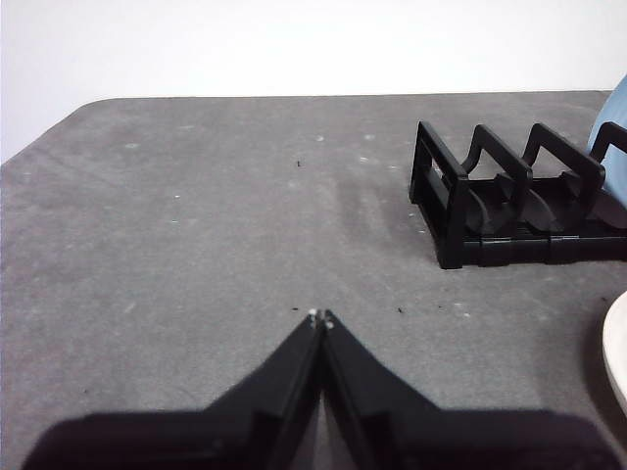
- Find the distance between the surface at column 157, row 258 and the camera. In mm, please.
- 357mm
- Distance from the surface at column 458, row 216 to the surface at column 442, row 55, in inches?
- 19.6in
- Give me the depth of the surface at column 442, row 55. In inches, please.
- 28.6in
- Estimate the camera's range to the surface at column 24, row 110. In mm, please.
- 737mm
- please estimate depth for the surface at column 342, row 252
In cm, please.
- 36.6cm
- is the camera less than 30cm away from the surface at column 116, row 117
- no
